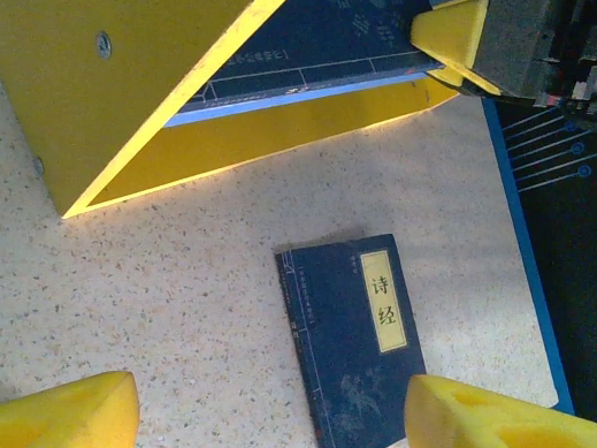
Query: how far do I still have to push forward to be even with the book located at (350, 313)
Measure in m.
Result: 0.258 meters.
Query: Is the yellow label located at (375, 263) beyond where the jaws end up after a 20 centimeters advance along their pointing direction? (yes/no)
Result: Yes.
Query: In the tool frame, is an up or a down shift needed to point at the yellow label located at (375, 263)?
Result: Down.
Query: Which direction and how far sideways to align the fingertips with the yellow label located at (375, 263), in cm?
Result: Right 9.8 centimeters.
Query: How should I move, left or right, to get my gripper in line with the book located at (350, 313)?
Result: Right.
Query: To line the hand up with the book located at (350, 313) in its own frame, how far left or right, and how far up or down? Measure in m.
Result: Right 0.071 meters and down 0.173 meters.
